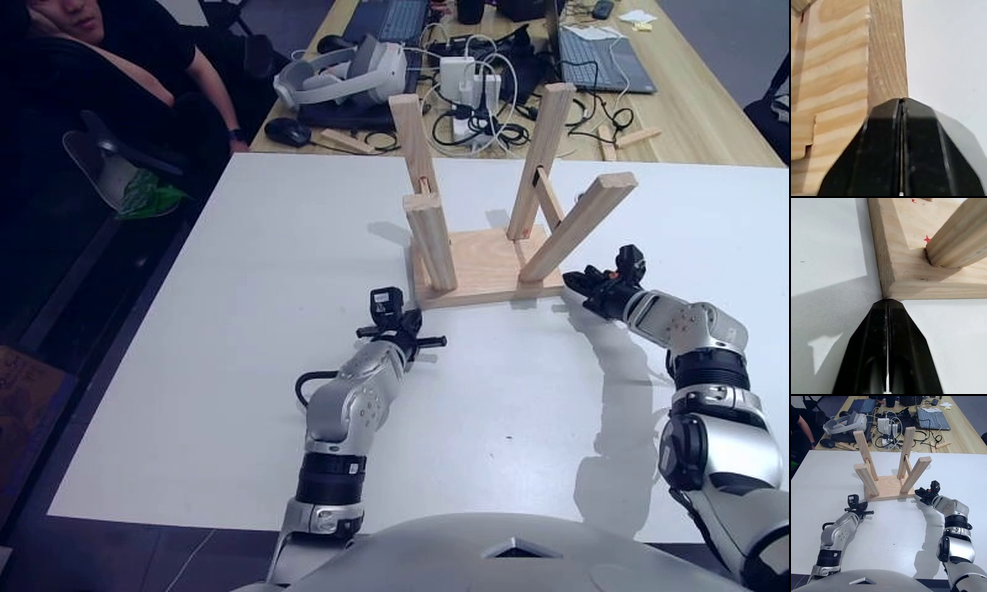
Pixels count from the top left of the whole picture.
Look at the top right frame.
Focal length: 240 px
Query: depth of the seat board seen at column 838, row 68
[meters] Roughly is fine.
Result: 0.12 m or so.
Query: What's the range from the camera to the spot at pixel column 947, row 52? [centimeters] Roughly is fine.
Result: 11 cm.
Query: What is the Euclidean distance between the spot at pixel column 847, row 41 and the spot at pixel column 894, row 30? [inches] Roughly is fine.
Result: They're about 1 in apart.
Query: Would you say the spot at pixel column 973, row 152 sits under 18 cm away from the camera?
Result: Yes
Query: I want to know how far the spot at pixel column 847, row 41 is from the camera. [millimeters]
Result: Roughly 122 mm.
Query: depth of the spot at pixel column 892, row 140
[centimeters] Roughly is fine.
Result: Around 7 cm.
